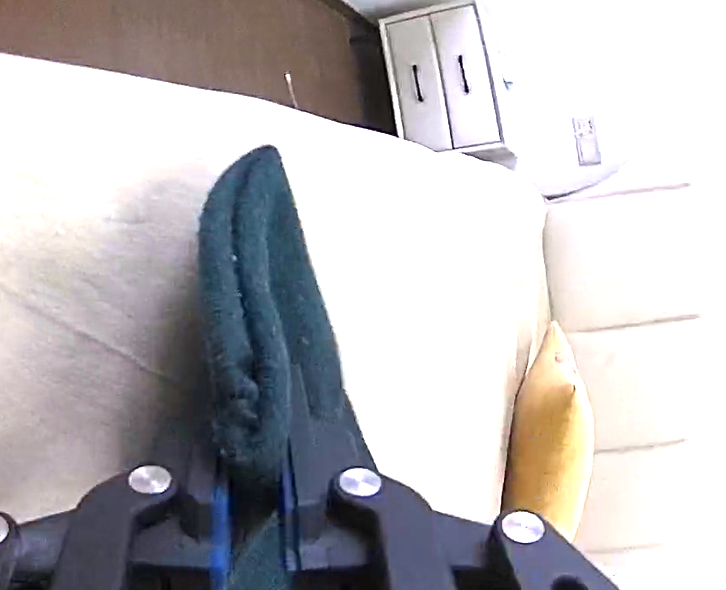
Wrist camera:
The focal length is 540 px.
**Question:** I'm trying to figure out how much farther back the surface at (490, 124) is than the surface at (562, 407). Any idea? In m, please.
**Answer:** It's 0.87 meters farther away.

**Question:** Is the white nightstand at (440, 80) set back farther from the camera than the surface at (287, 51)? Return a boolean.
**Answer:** true

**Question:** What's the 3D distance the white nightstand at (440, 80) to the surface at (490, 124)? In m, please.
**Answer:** Around 0.20 meters, point to point.

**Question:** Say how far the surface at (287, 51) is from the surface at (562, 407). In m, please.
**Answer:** Looks like 1.04 meters.

